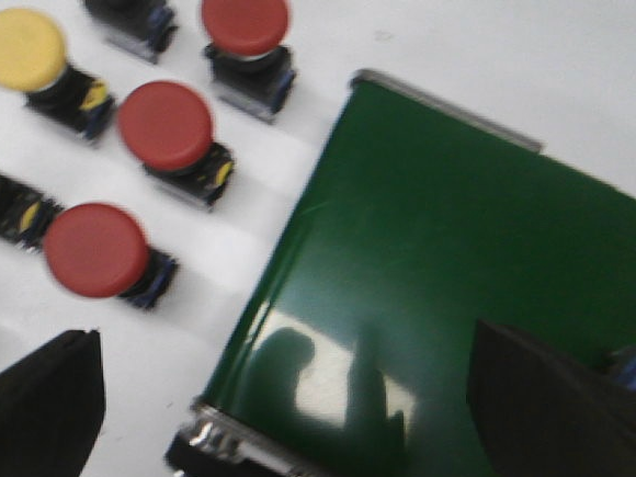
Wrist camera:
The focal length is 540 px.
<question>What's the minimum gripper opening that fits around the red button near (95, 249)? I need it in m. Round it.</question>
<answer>0.04 m.</answer>
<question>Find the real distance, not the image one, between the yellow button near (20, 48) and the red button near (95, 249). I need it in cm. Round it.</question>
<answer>9 cm.</answer>
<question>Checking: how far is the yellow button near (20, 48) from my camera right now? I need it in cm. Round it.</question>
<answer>22 cm.</answer>
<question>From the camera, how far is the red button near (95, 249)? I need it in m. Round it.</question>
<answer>0.20 m.</answer>
